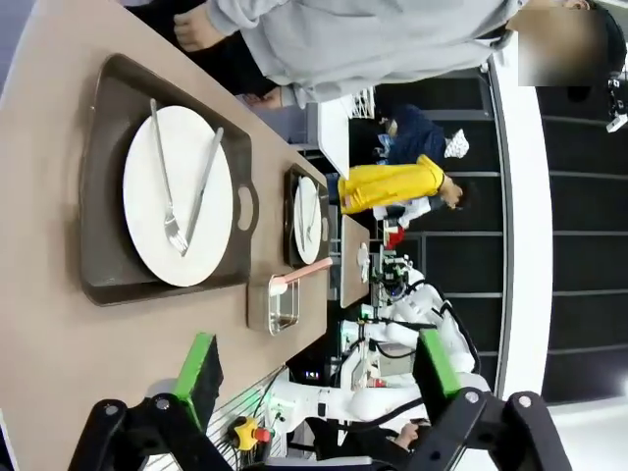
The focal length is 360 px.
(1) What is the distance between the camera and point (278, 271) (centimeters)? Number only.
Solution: 87.2
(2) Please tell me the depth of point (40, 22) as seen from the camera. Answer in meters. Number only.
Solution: 0.235
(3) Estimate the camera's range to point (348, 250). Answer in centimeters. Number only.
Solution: 233.8
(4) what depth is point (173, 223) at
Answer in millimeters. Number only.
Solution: 480
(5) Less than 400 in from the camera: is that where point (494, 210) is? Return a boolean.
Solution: True
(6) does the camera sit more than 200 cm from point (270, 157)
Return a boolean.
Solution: False
